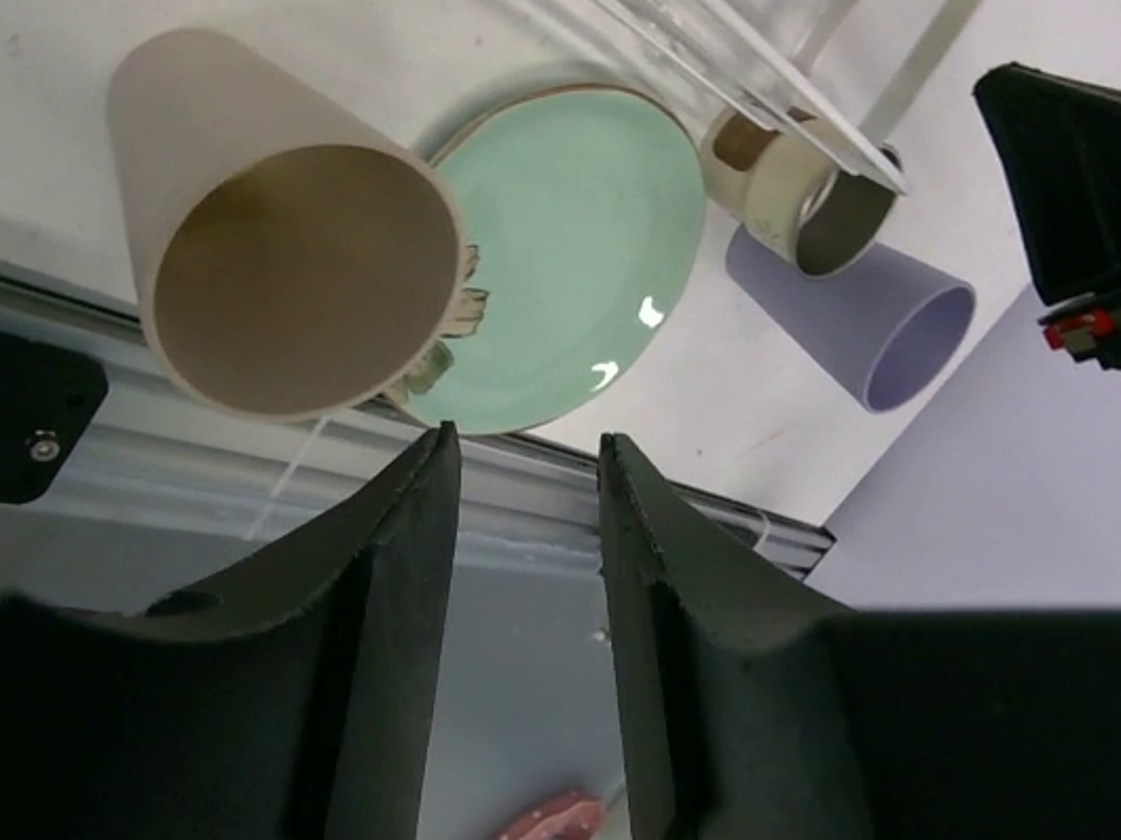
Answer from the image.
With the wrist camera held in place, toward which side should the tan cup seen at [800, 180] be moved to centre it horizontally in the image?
left

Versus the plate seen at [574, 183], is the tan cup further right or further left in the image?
right

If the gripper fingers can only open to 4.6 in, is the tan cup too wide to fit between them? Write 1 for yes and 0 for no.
0

